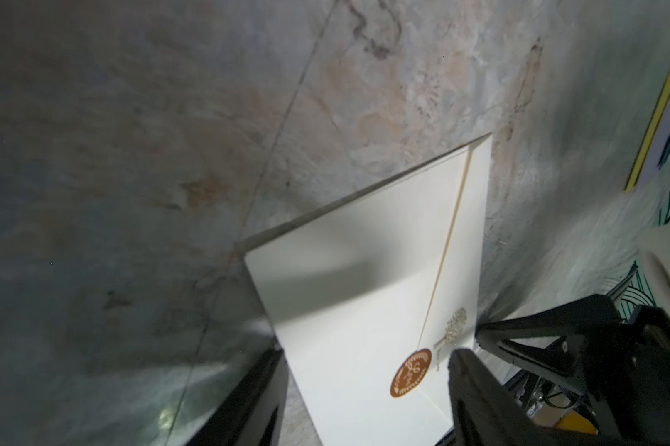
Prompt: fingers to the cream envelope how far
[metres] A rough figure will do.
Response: ~0.03 m.

